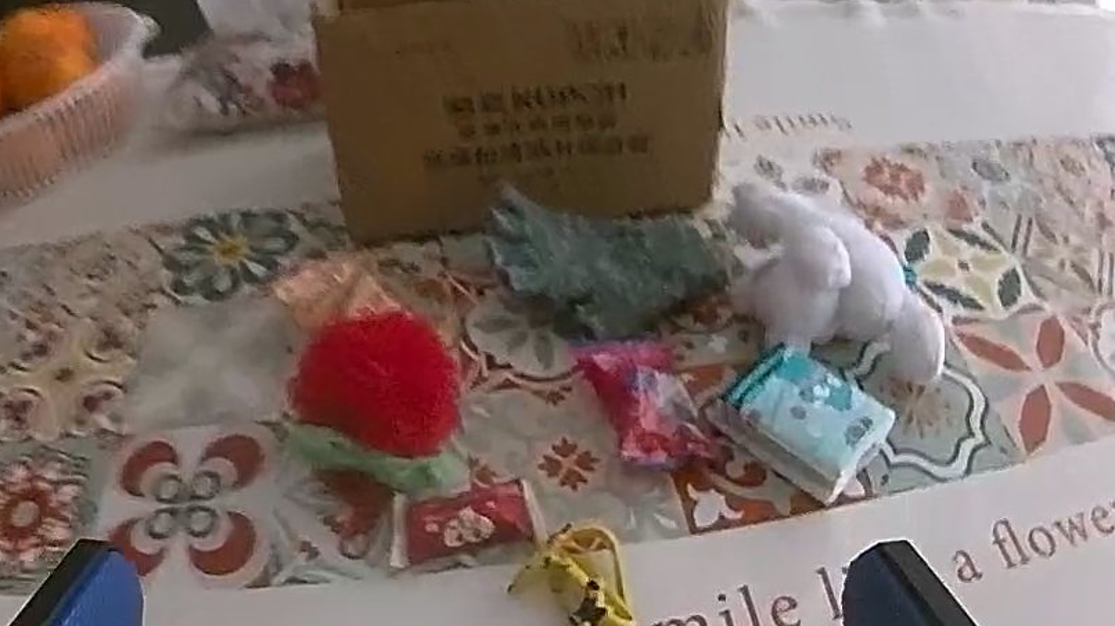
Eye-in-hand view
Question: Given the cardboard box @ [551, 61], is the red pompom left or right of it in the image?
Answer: left

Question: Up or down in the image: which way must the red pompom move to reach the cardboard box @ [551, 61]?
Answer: up

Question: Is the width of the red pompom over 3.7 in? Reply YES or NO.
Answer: NO

